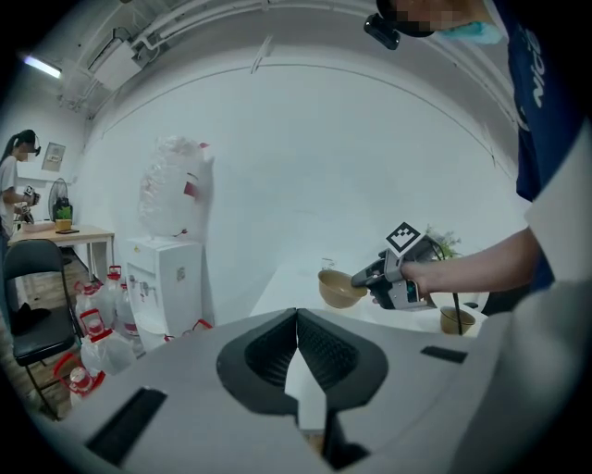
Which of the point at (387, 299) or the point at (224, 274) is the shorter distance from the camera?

point at (387, 299)

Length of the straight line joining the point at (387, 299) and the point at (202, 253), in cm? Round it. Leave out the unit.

84

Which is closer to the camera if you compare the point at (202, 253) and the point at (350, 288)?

point at (350, 288)

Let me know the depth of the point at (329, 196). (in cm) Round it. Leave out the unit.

65

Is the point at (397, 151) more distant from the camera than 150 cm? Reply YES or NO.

NO

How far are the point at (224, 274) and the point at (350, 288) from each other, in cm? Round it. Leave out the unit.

65

